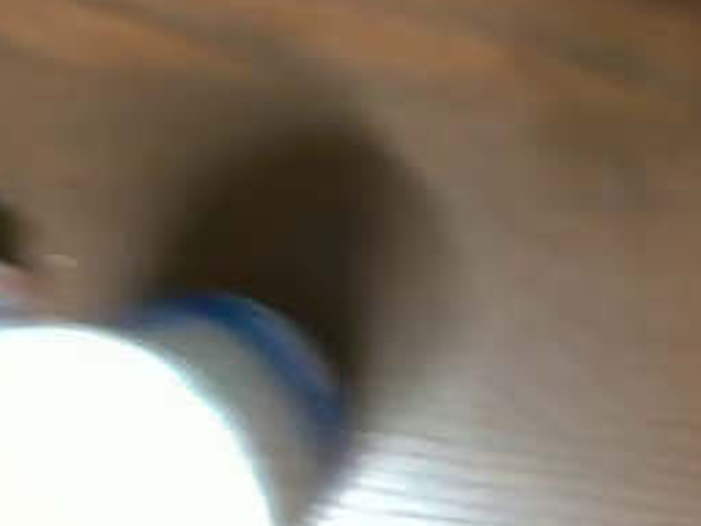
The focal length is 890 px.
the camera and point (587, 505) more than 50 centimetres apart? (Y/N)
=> N
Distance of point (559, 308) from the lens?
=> 21.8 centimetres
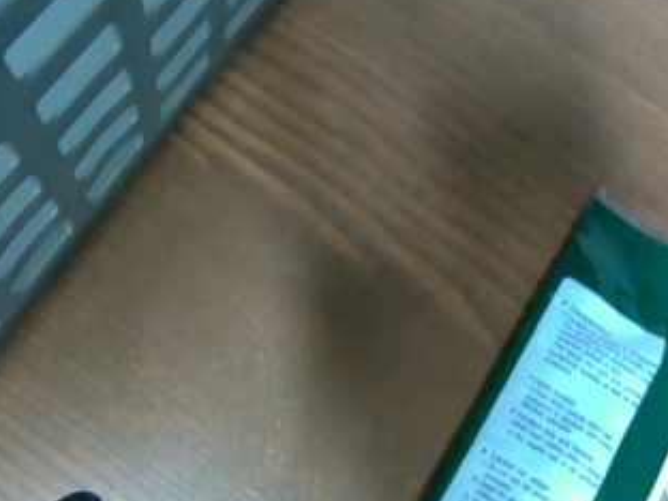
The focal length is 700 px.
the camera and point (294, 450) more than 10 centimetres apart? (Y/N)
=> Y
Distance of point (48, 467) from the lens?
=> 25.8 centimetres
